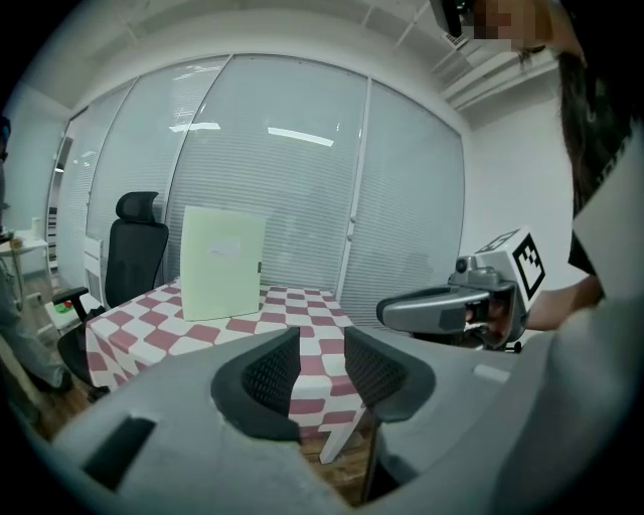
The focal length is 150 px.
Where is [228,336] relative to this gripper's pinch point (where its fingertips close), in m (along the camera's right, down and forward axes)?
(-0.255, 0.159, 0.225)

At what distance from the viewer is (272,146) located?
0.731 m

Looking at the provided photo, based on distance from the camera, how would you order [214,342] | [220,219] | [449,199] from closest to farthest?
[214,342] < [220,219] < [449,199]

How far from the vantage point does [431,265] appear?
1.067 meters

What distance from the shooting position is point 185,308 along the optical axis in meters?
0.329

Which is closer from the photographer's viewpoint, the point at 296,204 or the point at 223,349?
the point at 223,349

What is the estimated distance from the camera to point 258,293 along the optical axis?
1.596 ft

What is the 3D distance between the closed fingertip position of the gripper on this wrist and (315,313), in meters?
0.494

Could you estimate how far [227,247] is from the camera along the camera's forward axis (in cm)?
39.8

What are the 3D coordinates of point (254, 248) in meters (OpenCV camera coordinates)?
(-0.217, -0.021, 0.456)

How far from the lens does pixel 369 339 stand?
8.6 cm

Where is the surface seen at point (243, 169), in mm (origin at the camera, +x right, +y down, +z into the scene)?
(-440, -476, 717)

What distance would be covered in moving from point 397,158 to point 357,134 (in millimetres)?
329

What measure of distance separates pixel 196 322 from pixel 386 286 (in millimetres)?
1027

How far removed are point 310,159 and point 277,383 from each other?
95.1 centimetres

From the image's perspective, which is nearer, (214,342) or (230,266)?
(214,342)

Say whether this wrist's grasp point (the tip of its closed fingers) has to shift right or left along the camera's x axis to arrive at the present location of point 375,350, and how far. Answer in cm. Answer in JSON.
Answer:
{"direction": "right", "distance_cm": 2.1}

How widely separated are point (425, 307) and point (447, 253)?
55.26 inches

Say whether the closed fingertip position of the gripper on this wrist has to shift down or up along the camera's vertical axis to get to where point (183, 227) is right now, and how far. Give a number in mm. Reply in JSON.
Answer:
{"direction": "up", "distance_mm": 126}

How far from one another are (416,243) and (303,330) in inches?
38.60

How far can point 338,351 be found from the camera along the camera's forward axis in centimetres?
36.6

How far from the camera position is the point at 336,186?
2.746 ft

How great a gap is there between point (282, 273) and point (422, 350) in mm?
823

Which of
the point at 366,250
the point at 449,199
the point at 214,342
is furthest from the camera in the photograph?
the point at 449,199

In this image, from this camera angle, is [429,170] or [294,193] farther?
[429,170]

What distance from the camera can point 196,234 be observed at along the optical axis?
1.099 feet

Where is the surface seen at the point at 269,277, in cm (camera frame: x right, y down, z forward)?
(-30.2, 12.1, 82.2)
